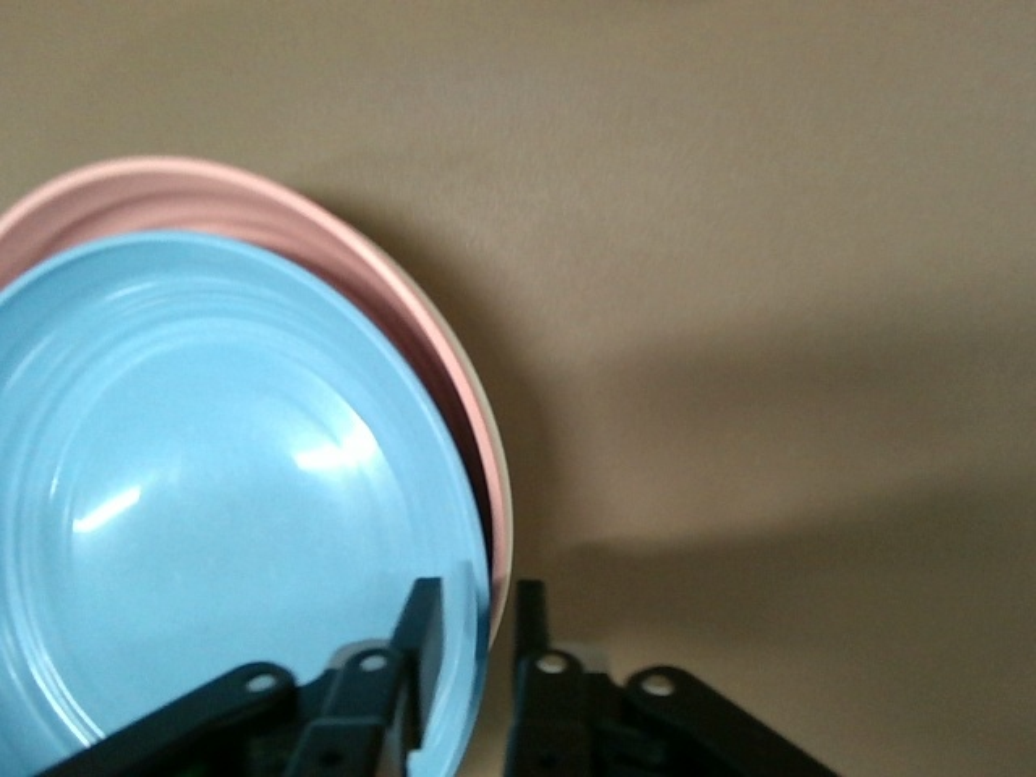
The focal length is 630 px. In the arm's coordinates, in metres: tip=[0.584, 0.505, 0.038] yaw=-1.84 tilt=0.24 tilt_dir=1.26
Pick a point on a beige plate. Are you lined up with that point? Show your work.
Beige plate: pixel (502, 502)
Spot straight below the gripper: (483, 615)
Offset right in the image ≈ 0.003 m
Offset up in the image ≈ 0.029 m
Image right, in the arm's axes = (cos(yaw), sin(yaw)) = (cos(-1.84), sin(-1.84)) = (-0.266, -0.964)
Image up, in the arm's axes = (-sin(yaw), cos(yaw)) = (0.964, -0.266)
Move = offset right * image right + offset up * image up = 0.003 * (-0.266, -0.964) + 0.029 * (0.964, -0.266) = (0.027, -0.011) m
Goal = tip + move = (0.584, 0.505) + (0.027, -0.011) = (0.611, 0.494) m
Length of the move = sqrt(0.027^2 + (-0.011)^2) = 0.029 m
Lined up (within 0.02 m)? 0.029 >= 0.02, so no
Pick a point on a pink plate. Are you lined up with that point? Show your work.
Pink plate: pixel (243, 195)
Spot straight below the gripper: (483, 615)
Offset right in the image ≈ -0.070 m
Offset up in the image ≈ 0.115 m
Image right, in the arm's axes = (cos(yaw), sin(yaw)) = (cos(-1.84), sin(-1.84)) = (-0.266, -0.964)
Image up, in the arm's axes = (-sin(yaw), cos(yaw)) = (0.964, -0.266)
Move = offset right * image right + offset up * image up = -0.070 * (-0.266, -0.964) + 0.115 * (0.964, -0.266) = (0.129, 0.037) m
Goal = tip + move = (0.584, 0.505) + (0.129, 0.037) = (0.713, 0.542) m
Length of the move = sqrt(0.129^2 + 0.037^2) = 0.134 m
Lined up (within 0.02 m)? 0.134 >= 0.02, so no
